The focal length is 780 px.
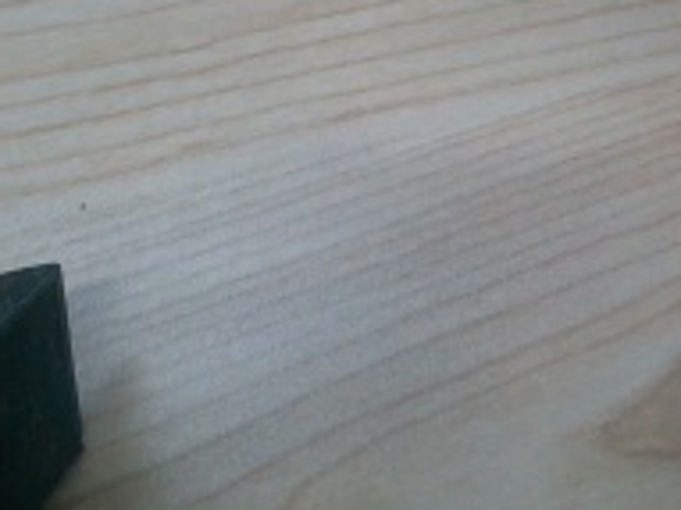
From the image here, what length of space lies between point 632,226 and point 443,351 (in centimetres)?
3.3

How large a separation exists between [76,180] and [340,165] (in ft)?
0.125

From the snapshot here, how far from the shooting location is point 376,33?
4.89 inches

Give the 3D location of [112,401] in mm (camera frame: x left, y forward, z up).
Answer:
(29, 99, -19)

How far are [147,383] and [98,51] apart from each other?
5.6 centimetres

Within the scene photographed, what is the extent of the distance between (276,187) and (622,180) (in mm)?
50

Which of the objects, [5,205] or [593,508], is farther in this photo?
[5,205]

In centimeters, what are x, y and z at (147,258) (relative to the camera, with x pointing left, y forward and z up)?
(2.6, 10.8, -0.1)

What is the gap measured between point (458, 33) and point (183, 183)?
49mm

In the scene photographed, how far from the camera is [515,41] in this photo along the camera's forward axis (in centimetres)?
12.3

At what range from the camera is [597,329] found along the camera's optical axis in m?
0.101

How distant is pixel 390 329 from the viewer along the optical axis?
4.01 inches

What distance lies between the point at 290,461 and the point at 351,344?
0.055 ft

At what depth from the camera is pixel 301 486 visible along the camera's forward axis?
0.093 m

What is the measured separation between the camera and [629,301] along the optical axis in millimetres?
102

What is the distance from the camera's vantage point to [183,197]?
0.112 meters

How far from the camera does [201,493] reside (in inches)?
3.69

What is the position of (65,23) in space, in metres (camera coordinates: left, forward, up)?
(0.044, 0.128, 0.037)

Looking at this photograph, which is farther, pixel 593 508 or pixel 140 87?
pixel 140 87

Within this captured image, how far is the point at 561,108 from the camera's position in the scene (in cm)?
11.7
